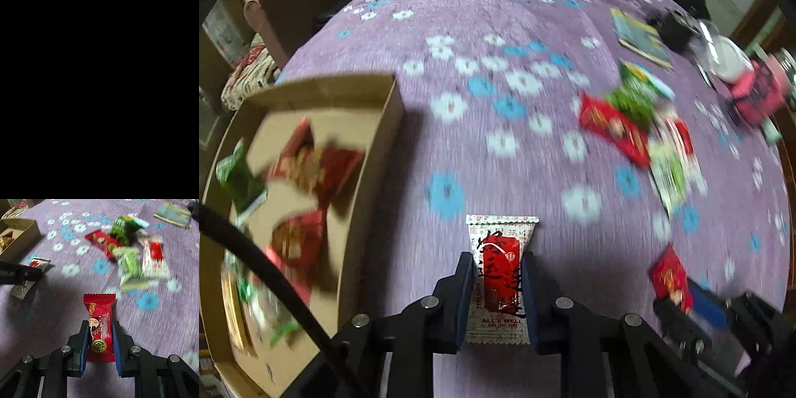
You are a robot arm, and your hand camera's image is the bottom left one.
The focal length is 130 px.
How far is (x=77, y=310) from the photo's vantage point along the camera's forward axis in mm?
143

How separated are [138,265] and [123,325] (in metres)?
0.07

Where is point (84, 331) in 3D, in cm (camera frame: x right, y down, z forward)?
(-1.2, 2.6, 10.1)

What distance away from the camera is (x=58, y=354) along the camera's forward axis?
0.242 ft

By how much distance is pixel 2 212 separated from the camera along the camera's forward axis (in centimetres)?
177.5

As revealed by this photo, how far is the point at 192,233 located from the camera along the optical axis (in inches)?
7.27

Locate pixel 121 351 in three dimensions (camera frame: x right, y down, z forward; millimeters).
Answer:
(14, 35, 79)

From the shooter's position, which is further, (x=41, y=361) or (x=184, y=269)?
(x=184, y=269)

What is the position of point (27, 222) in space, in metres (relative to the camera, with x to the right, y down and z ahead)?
(-0.156, -0.160, 0.211)

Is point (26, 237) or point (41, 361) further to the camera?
point (26, 237)

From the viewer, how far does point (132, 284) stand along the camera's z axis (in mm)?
148

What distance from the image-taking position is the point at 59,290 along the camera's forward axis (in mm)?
159

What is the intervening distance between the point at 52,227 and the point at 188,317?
0.960 feet

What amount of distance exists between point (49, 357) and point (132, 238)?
19.0 centimetres

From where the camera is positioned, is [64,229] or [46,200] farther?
[46,200]

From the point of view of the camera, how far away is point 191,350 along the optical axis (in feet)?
0.34

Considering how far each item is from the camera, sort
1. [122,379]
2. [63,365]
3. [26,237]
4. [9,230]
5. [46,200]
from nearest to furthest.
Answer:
[63,365] → [122,379] → [26,237] → [9,230] → [46,200]

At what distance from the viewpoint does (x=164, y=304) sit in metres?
0.13

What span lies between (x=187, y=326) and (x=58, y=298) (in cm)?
15.5

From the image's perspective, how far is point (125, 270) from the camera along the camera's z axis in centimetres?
14.5

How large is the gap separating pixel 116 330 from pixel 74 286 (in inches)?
3.27

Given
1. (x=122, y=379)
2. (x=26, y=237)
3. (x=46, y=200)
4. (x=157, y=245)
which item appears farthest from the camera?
(x=46, y=200)
